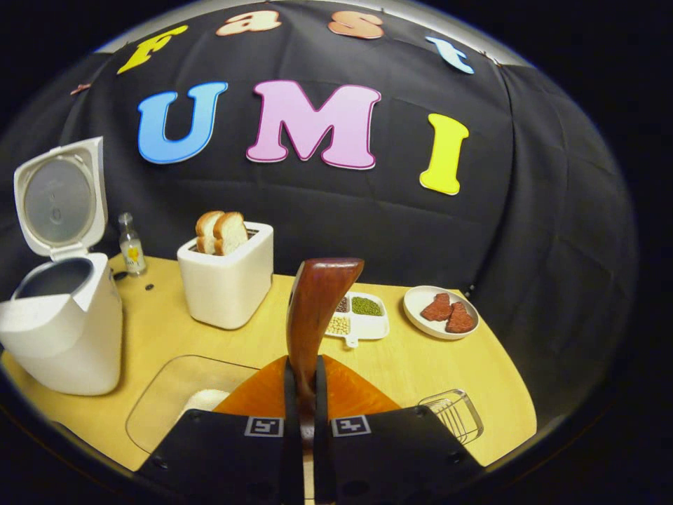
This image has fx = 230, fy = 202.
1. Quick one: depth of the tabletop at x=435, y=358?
35.2cm
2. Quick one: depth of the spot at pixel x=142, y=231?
54.4cm
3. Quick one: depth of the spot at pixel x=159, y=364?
23.1cm
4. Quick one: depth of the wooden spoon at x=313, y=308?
9.8cm
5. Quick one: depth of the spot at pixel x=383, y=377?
30.5cm
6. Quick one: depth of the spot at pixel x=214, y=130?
48.4cm
